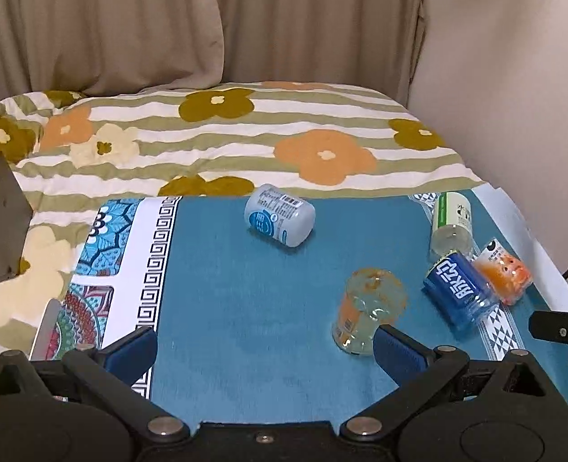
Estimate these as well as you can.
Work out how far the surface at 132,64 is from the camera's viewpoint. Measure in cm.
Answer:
Approximately 122.5 centimetres.
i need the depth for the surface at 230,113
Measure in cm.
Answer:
Maybe 106.0 centimetres.
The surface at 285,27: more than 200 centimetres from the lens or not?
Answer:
no
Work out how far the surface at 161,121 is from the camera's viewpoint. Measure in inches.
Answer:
The depth is 40.7 inches.
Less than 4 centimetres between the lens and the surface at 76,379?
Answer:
no
